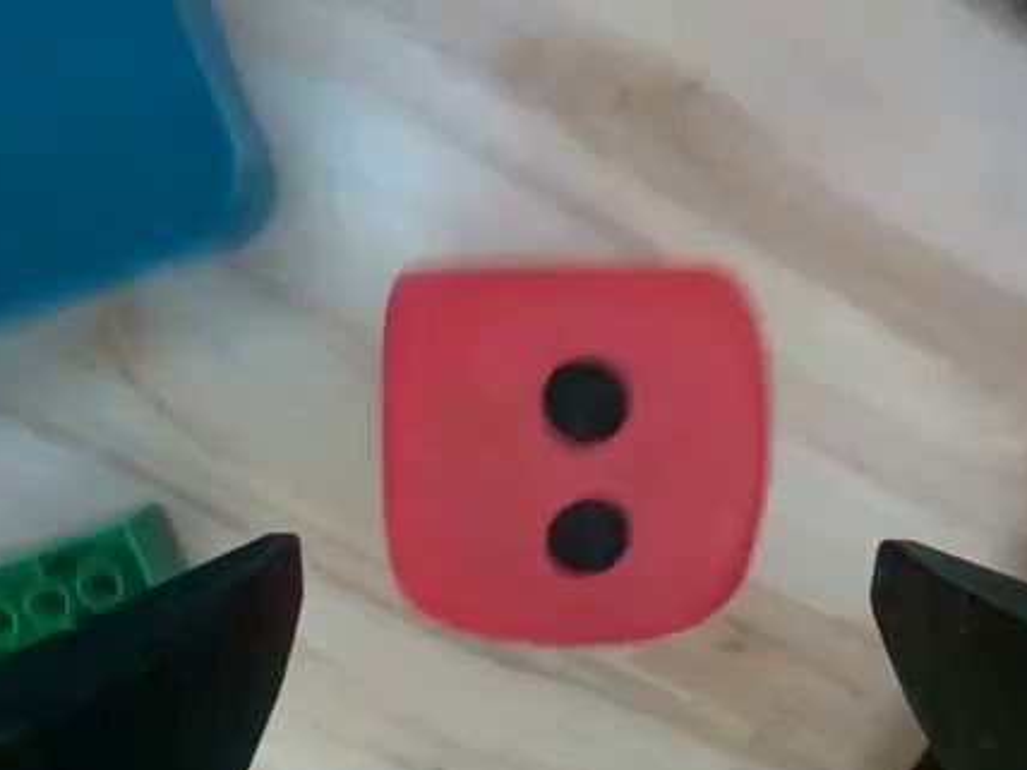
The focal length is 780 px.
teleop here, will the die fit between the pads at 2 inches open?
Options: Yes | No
No
